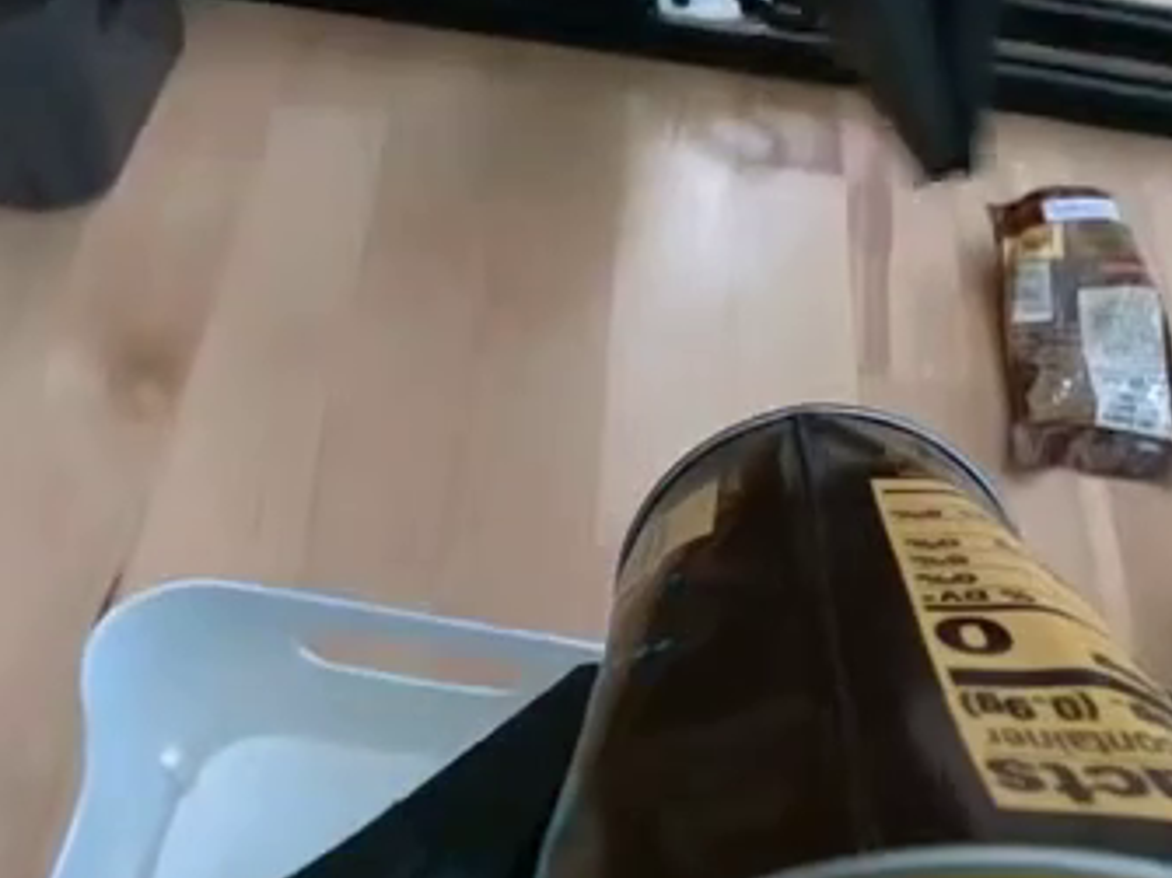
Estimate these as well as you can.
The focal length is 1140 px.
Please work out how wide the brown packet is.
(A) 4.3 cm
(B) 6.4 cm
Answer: (B) 6.4 cm
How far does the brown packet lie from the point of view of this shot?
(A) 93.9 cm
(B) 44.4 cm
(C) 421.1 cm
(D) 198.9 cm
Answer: (B) 44.4 cm
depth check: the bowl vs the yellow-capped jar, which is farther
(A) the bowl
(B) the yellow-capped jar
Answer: (A) the bowl
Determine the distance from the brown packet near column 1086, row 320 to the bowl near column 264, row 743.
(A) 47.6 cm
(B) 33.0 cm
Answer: (B) 33.0 cm
